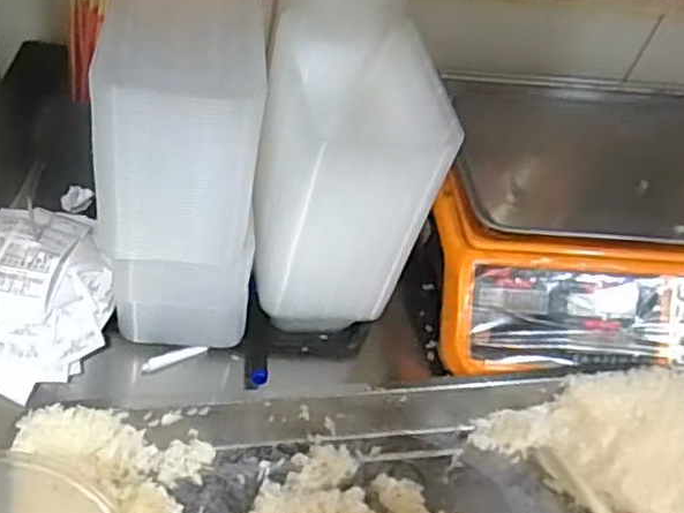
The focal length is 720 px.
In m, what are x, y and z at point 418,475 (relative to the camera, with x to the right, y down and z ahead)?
(0.062, 0.187, 0.637)

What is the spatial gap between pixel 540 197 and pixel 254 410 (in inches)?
21.81

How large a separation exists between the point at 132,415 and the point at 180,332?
0.353ft

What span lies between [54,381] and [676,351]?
22.41 inches

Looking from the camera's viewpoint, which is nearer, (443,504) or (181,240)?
(181,240)

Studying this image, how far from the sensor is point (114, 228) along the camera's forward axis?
53.6 cm

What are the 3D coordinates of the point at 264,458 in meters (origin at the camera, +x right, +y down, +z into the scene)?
(-0.067, 0.172, 0.611)

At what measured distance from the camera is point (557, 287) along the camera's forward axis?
2.337 ft

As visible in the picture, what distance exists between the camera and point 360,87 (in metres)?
0.63

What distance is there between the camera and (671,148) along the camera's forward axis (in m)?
0.92

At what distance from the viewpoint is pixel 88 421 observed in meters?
0.54

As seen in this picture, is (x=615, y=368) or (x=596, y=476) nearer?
(x=596, y=476)

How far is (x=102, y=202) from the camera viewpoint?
0.53 metres

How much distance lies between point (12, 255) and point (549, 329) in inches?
19.31

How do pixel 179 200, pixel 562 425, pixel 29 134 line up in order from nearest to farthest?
1. pixel 179 200
2. pixel 562 425
3. pixel 29 134

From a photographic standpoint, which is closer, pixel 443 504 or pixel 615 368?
pixel 443 504

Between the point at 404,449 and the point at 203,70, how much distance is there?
0.37 m

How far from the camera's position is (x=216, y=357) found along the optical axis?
2.246 feet

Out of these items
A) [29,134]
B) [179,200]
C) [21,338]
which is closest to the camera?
[179,200]

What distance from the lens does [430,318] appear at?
76.0 centimetres

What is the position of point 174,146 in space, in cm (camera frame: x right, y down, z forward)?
(-11.8, -7.7, 49.9)

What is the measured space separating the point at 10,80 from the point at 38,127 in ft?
0.18

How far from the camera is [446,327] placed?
702 millimetres
